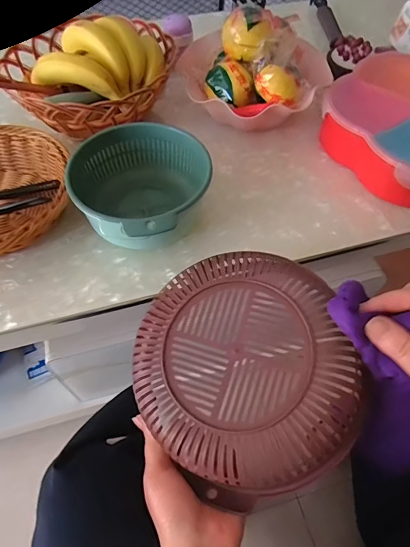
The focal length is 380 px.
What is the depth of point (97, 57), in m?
0.480
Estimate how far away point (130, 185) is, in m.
0.424
